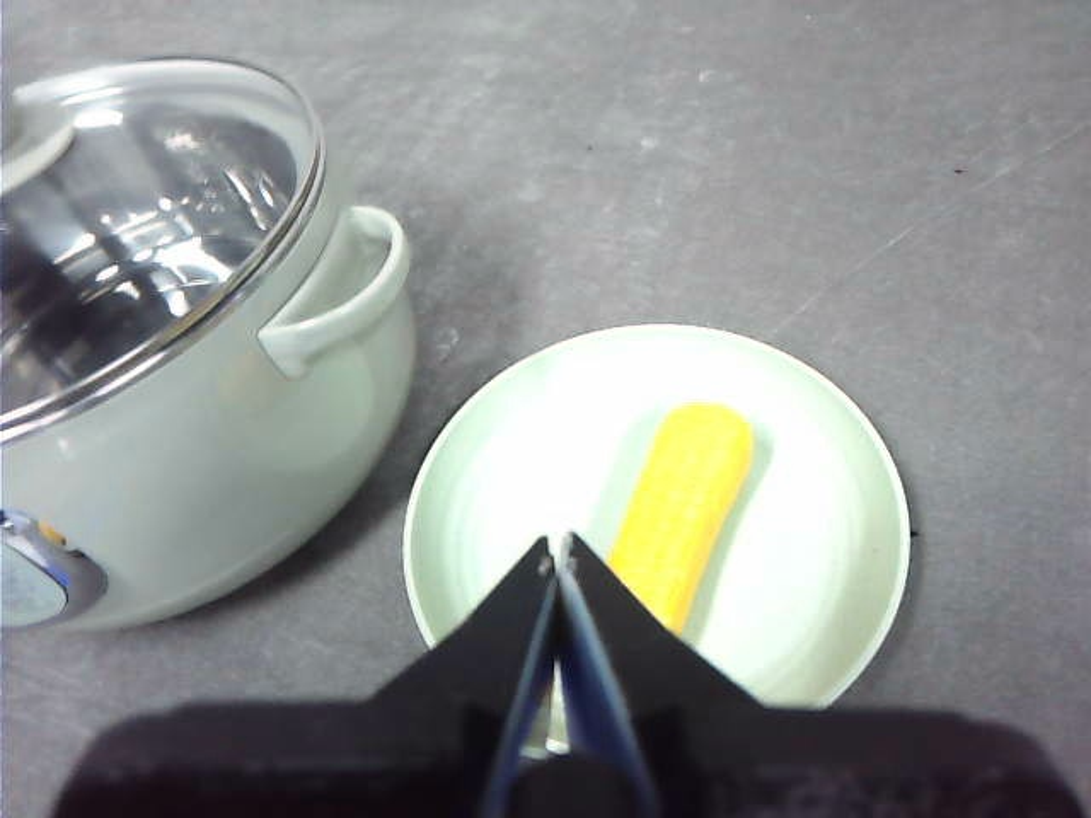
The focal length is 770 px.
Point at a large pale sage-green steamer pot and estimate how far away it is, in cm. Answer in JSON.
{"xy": [205, 443], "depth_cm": 26.7}
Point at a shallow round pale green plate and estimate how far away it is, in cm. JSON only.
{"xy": [820, 563], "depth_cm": 30.6}
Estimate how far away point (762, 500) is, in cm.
32.8
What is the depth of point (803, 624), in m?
0.292
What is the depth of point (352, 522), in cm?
36.0
